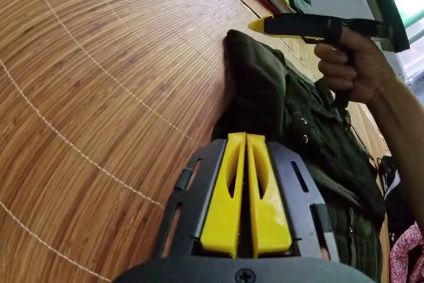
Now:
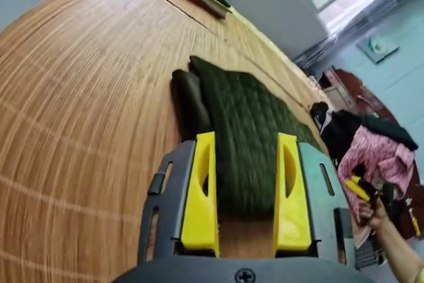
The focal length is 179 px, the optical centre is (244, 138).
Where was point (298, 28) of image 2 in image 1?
hidden
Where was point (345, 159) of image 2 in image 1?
[406, 235]
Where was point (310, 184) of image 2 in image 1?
moved
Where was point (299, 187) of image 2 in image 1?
moved
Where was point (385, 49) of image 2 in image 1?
out of view
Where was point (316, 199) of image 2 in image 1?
moved
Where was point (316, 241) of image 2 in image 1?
on the gripper
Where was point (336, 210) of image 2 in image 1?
on the gripper
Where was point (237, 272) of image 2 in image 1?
on the gripper
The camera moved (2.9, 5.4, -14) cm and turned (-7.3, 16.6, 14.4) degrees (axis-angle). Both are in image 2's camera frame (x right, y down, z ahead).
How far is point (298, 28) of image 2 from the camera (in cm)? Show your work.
Same point in image 1: hidden, so can't triangulate
Depth by eye ≈ 190.9 cm
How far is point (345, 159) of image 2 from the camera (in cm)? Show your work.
Same point in image 1: (406, 235)
Lens distortion: too large to triangulate
Depth by eye ≈ 78.5 cm
